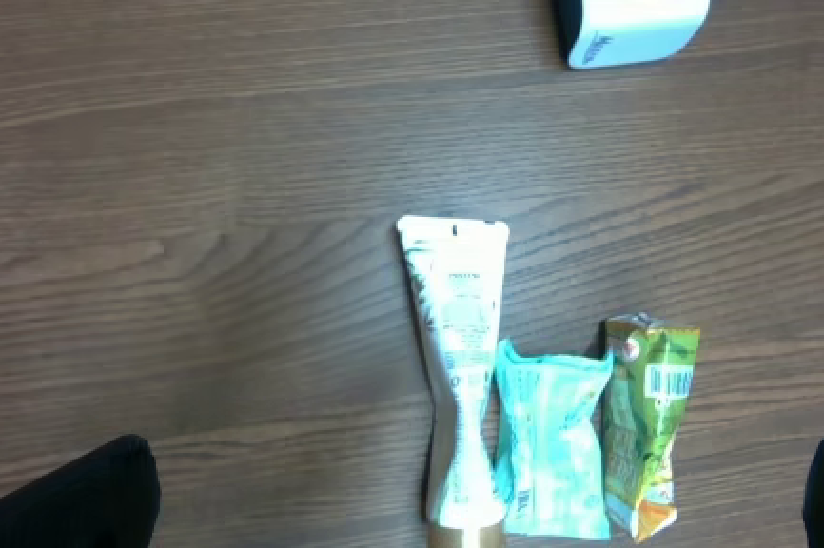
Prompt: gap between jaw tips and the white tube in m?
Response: My estimate: 0.30 metres.

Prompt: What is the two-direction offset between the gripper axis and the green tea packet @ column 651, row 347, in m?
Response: Shift 0.11 metres right and 0.14 metres down.

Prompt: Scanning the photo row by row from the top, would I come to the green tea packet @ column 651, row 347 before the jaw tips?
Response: Yes.

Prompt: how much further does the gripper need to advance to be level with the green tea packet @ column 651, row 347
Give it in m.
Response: 0.24 metres more.

